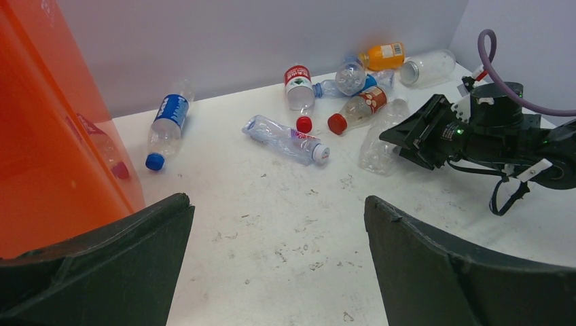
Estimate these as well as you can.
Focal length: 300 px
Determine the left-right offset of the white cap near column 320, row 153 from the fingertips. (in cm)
Right: 6.4 cm.
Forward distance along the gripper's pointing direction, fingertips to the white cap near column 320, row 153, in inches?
Approximately 10.8 in.
